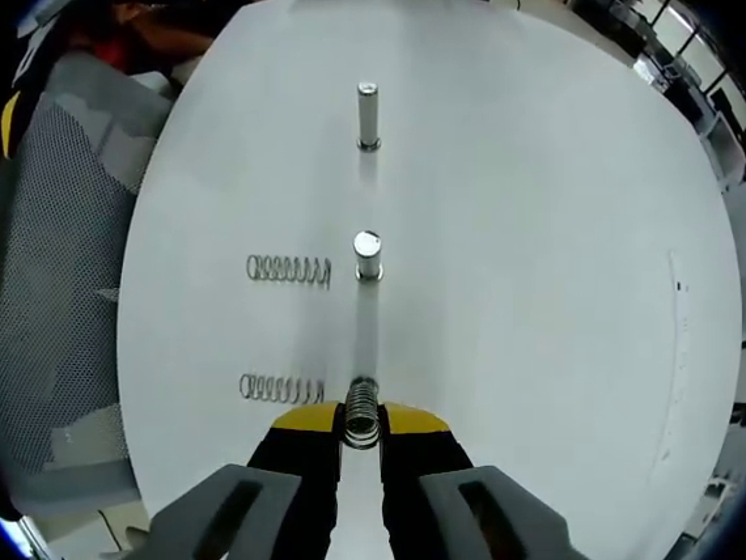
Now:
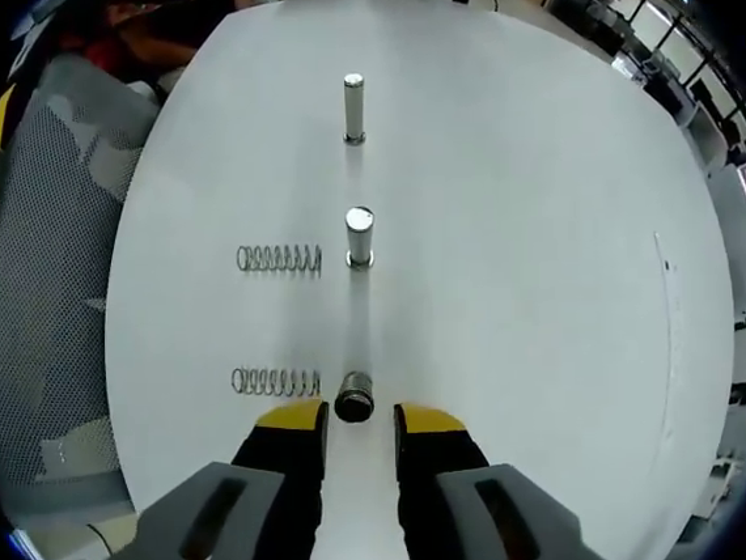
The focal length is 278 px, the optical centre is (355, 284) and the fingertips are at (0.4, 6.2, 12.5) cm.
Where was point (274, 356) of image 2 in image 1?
[282, 363]
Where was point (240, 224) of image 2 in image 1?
[250, 230]
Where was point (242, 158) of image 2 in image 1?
[254, 162]
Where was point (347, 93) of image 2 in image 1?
[361, 100]
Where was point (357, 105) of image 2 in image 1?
[372, 112]
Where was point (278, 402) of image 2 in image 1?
[284, 408]
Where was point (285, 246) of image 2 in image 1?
[295, 258]
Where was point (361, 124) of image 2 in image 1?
[376, 131]
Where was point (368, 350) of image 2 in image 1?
[375, 359]
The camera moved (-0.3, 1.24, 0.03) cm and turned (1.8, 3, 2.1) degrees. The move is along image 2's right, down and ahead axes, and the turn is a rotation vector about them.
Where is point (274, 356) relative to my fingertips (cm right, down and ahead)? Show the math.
In image 1: (282, 363)
Lens distortion: small
Without the rotation = (282, 363) rotated by (-1.8, -3, -2.1) degrees = (269, 377)
Disparity in y = 377 − 356 = 21 px
Pixels from centre = 377 − 284 = 93 px
Depth = (focal length × move down − pixels from centre × move ahead) ÷ disparity = (278 × 1.24 − 93 × 0.03) ÷ 21 = (344.72 − 2.79) ÷ 21 = 341.93 ÷ 21 = 16.3 cm
Right of the camera ≈ -5.0 cm
Down from the camera ≈ 4.5 cm
From the fingertips = (right, down, depth) − fingertips = (-5.0, 4.5, 16.3) − (0.4, 6.2, 12.5) = (-5.4, -1.7, 3.8) cm
Between the fingers? no
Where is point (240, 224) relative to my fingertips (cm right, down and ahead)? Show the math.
In image 1: (250, 230)
Lens distortion: too large to triangulate
Estimated depth ≈ 17.5 cm
Right of the camera ≈ -7.8 cm
Down from the camera ≈ -4.1 cm
From the fingertips = (right, down, depth) − fingertips = (-7.8, -4.1, 17.5) − (0.4, 6.2, 12.5) = (-8.2, -10.3, 5.0) cm
Between the fingers? no
